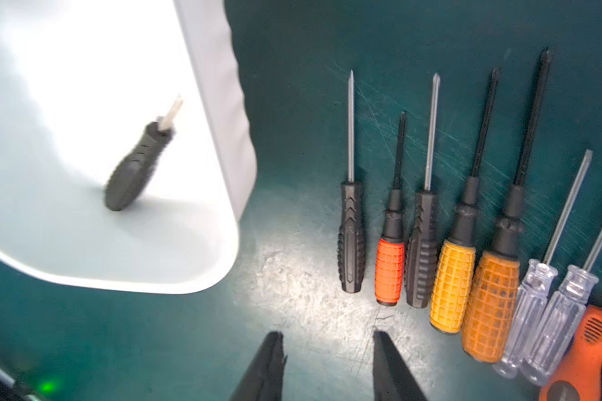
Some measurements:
**Question:** Left or right of the gripper: the long screwdriver at [459, 251]?
**Answer:** I'm going with right.

**Question:** how far in front of the tool tip is the smaller screwdriver at [389, 255], along the approach
No need to be exact.
**Answer:** I'd say 103 millimeters.

**Question:** I'm aiming for the smaller screwdriver at [389, 255]: left or right from here?
**Answer:** Right.

**Question:** fingertips to the long screwdriver at [459, 251], forward component along the gripper's pointing direction only? No need to be exact.
**Answer:** 94 millimeters along the approach axis.

